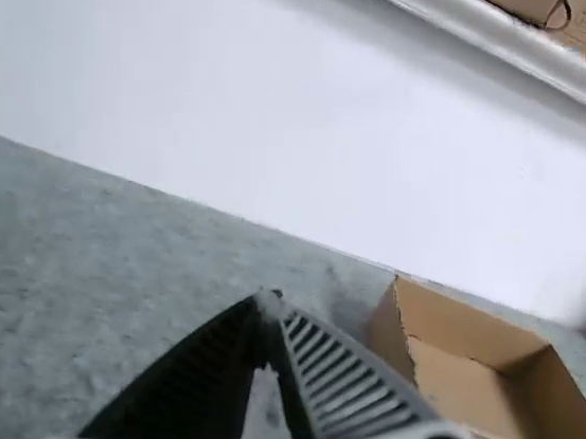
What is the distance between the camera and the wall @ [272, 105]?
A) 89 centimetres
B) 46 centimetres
B

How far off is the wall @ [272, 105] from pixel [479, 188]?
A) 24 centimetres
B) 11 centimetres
A

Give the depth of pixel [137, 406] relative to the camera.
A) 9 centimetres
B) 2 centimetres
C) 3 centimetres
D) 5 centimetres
A

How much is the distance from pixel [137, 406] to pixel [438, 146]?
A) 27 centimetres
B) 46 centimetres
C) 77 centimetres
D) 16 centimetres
B

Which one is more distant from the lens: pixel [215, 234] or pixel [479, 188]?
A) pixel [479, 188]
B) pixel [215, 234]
A

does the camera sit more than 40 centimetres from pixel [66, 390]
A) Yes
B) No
B

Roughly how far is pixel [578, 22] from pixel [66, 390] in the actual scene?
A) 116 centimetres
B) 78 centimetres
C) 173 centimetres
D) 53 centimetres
D

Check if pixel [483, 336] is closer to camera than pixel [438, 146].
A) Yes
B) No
A

